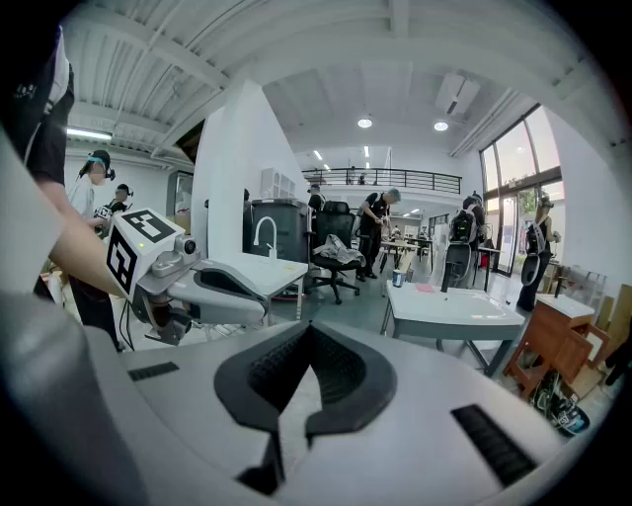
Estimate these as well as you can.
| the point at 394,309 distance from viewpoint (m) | 0.55 |
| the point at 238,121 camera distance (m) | 1.08 |
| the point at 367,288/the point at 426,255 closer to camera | point at 367,288 |
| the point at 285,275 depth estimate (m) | 0.89 |
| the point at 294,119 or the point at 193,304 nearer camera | point at 193,304 |
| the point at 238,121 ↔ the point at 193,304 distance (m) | 1.73 |
